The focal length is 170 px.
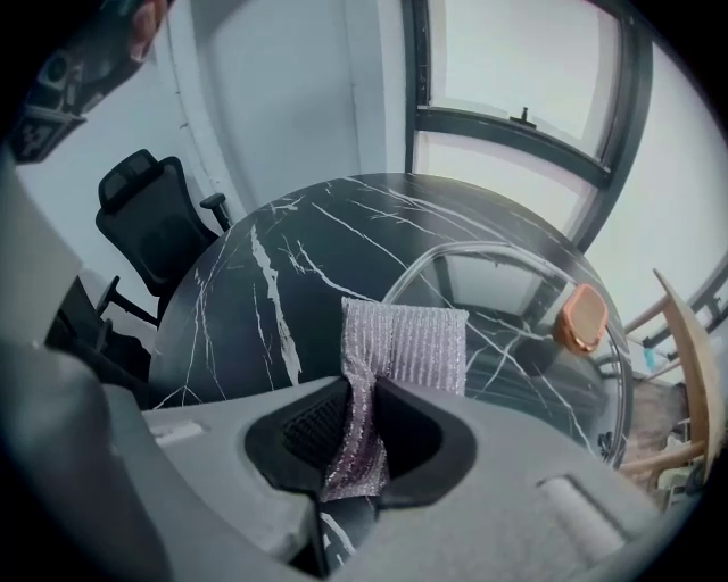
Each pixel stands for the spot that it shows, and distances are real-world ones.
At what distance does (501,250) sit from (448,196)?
0.20m

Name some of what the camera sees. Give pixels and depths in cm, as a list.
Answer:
- scrub cloth (404, 342): 11.5 cm

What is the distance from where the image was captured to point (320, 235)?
261 millimetres

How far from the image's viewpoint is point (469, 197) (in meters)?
0.34

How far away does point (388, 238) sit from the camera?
241mm

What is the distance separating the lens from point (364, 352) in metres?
0.11

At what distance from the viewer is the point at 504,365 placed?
117mm

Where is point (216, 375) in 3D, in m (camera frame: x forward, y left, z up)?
(0.127, 0.148, -0.084)

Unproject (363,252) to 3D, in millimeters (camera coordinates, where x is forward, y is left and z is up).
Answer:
(222, 4, 51)

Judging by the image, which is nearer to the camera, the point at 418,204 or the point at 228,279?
the point at 228,279

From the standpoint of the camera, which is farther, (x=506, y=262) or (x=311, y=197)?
(x=311, y=197)

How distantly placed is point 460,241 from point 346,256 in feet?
0.54

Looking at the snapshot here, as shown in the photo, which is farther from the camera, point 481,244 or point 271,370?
point 481,244

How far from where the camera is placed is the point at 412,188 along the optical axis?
0.38 metres

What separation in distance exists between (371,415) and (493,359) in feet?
0.36

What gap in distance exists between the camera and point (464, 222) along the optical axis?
263 millimetres

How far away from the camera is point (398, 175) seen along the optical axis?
45.7 centimetres

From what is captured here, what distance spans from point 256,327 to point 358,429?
0.457 ft
